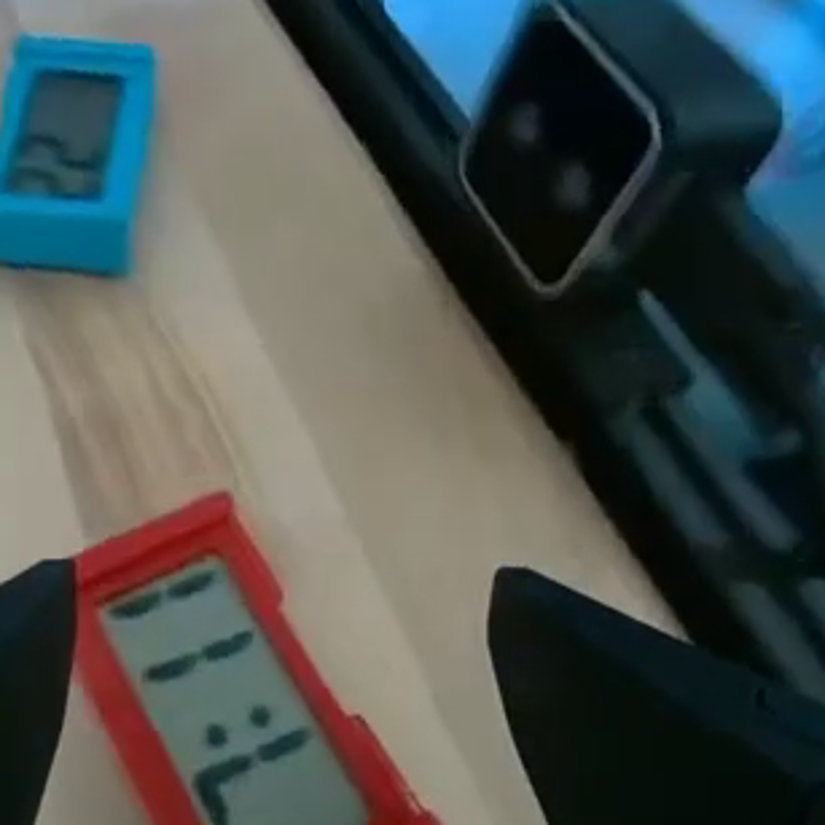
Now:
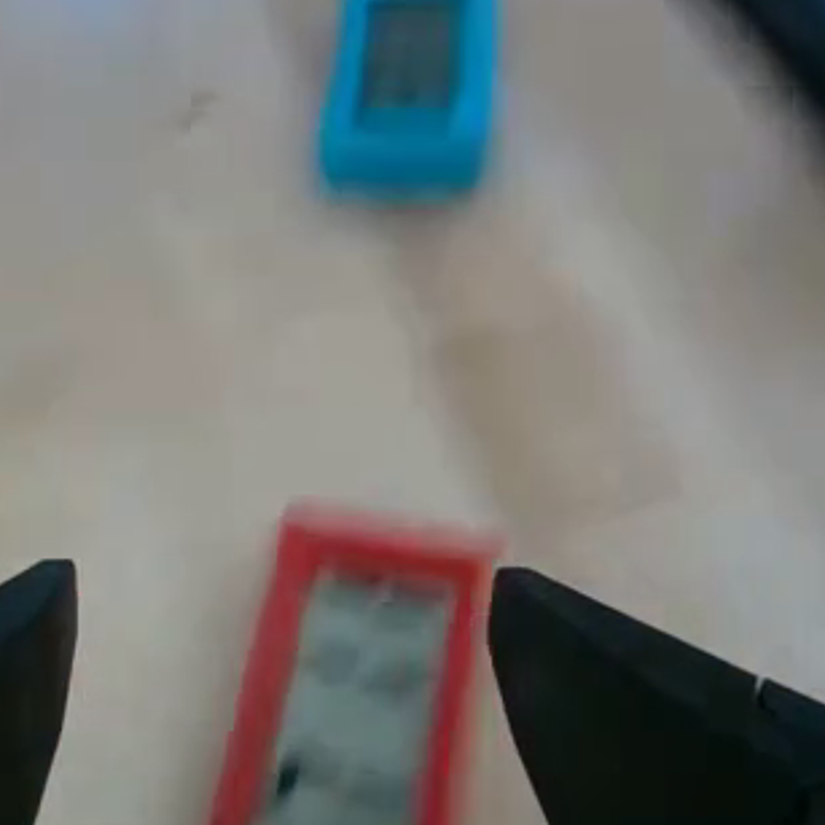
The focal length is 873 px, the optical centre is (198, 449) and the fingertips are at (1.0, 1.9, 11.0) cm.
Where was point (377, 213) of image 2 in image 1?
[24, 285]
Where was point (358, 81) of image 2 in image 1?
[13, 148]
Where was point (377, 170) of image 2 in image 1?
[25, 240]
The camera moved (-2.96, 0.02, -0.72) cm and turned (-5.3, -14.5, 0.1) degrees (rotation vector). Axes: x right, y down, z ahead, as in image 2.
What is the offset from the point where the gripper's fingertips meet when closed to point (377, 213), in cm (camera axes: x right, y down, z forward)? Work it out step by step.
Same point in image 1: (24, 285)
Lens distortion: small
With the camera's turn undone = (24, 285) rotated by (5.3, 14.5, -0.1) degrees = (246, 203)
Disparity in x = 246 - 377 = -131 px
Pixels from centre = 246 - 198 = 48 px
Depth = (focal length * move right - pixels from centre * move ahead) / disparity = (873 * (-2.96) - 48 * (-0.72)) / (-131) = (-2584.08 - (-34.56)) / (-131) = -2549.52 / (-131) = 19.5 cm
Right of the camera = (x - centre x) * depth / focal length = (377 - 198) * 19.5 / 873 = 4.0 cm
Down from the camera = (y - centre y) * depth / focal length = (213 - 449) * 19.5 / 873 = -5.3 cm
From the fingertips = (right, down, depth) - fingertips = (4.0, -5.3, 19.5) - (1.0, 1.9, 11.0) = (3.0, -7.2, 8.5) cm
Between the fingers? no
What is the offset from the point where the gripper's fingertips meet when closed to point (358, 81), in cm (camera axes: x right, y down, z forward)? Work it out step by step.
Same point in image 1: (13, 148)
Lens distortion: small
With the camera's turn undone = (13, 148) rotated by (5.3, 14.5, -0.1) degrees = (234, 62)
Disparity in x = 234 - 358 = -124 px
Pixels from centre = 234 - 198 = 36 px
Depth = (focal length * move right - pixels from centre * move ahead) / disparity = (873 * (-2.96) - 36 * (-0.72)) / (-124) = (-2584.08 - (-25.92)) / (-124) = -2558.16 / (-124) = 20.6 cm
Right of the camera = (x - centre x) * depth / focal length = (358 - 198) * 20.6 / 873 = 3.8 cm
Down from the camera = (y - centre y) * depth / focal length = (81 - 449) * 20.6 / 873 = -8.7 cm
From the fingertips = (right, down, depth) - fingertips = (3.8, -8.7, 20.6) - (1.0, 1.9, 11.0) = (2.8, -10.6, 9.6) cm
Between the fingers? no
